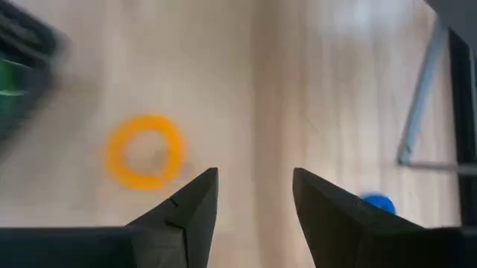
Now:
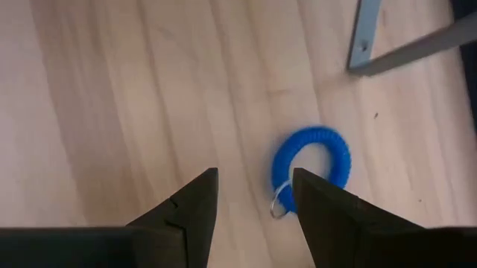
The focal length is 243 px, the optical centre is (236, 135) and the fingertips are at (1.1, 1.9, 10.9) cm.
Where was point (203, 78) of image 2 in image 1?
[326, 157]
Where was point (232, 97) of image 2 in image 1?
[338, 170]
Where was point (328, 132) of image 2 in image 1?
[384, 199]
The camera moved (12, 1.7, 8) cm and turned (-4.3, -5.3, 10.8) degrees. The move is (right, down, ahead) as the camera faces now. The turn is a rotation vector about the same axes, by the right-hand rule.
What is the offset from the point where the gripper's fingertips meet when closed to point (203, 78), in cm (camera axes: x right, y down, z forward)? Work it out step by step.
Match in image 1: (326, 157)
Lens distortion: small
Without the rotation = (326, 157) rotated by (4.3, 5.3, -10.8) degrees = (353, 119)
Shift in x = 353 - 203 = 150 px
Pixels from centre = 353 - 236 = 117 px
Depth = (focal length × move right - pixels from centre × move ahead) / shift = (243 × 12 - 117 × 8) / 150 = (2916 - 936) / 150 = 1980 / 150 = 13.2 cm
Right of the camera = (x - centre x) × depth / focal length = (203 - 236) × 13.2 / 243 = -1.8 cm
Down from the camera = (y - centre y) × depth / focal length = (78 - 135) × 13.2 / 243 = -3.1 cm
From the fingertips = (right, down, depth) - fingertips = (-1.8, -3.1, 13.2) - (1.1, 1.9, 10.9) = (-2.9, -5.0, 2.3) cm
Between the fingers? no
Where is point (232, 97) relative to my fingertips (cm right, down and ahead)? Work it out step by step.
Match in image 1: (338, 170)
Lens distortion: small
Without the rotation = (338, 170) rotated by (4.3, 5.3, -10.8) degrees = (368, 130)
Shift in x = 368 - 232 = 136 px
Pixels from centre = 368 - 236 = 132 px
Depth = (focal length × move right - pixels from centre × move ahead) / shift = (243 × 12 - 132 × 8) / 136 = (2916 - 1056) / 136 = 1860 / 136 = 13.7 cm
Right of the camera = (x - centre x) × depth / focal length = (232 - 236) × 13.7 / 243 = -0.2 cm
Down from the camera = (y - centre y) × depth / focal length = (97 - 135) × 13.7 / 243 = -2.1 cm
From the fingertips = (right, down, depth) - fingertips = (-0.2, -2.1, 13.7) - (1.1, 1.9, 10.9) = (-1.3, -4.0, 2.8) cm
Between the fingers? no
